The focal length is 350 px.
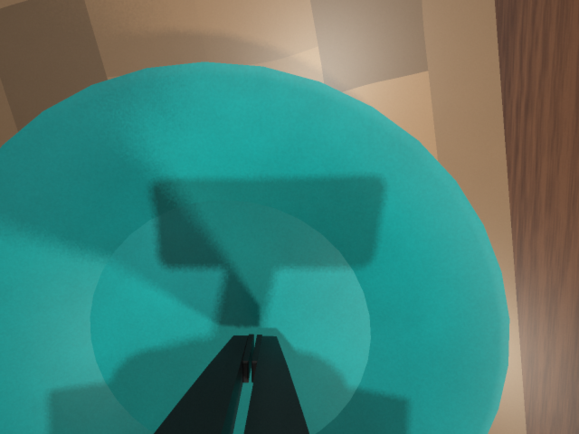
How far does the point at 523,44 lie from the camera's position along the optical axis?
9.8 centimetres

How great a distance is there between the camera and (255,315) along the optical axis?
0.110 meters

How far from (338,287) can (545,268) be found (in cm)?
6.6

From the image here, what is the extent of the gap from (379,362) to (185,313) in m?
0.064

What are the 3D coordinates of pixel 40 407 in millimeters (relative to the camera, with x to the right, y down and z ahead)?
(-78, 59, 108)

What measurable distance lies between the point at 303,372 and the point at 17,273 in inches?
3.55

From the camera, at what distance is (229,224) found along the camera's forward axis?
104 mm

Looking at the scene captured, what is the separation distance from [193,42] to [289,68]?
2.8 centimetres

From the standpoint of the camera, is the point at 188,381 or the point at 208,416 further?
the point at 188,381

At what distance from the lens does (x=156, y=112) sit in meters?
0.087

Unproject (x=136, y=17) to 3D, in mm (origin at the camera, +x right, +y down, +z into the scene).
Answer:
(-43, -56, 97)

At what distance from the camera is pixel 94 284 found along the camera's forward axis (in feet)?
0.355

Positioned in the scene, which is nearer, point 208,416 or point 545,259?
point 208,416

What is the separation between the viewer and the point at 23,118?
10.3 centimetres

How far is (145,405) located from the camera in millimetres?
117

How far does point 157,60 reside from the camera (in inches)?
3.90

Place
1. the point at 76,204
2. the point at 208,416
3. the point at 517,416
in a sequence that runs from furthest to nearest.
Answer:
the point at 517,416 → the point at 76,204 → the point at 208,416
